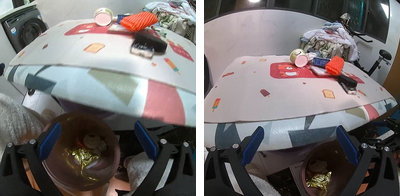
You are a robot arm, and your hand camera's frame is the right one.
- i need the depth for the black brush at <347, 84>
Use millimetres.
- The depth is 339 mm.
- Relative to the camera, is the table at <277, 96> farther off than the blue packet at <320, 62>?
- No
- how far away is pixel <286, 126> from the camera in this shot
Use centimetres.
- I'd estimate 19 cm.
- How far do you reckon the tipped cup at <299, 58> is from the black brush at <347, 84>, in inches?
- They're about 10 in apart.
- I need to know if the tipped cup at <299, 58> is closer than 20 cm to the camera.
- No
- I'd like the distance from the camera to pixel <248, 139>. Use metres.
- About 0.08 m from the camera.
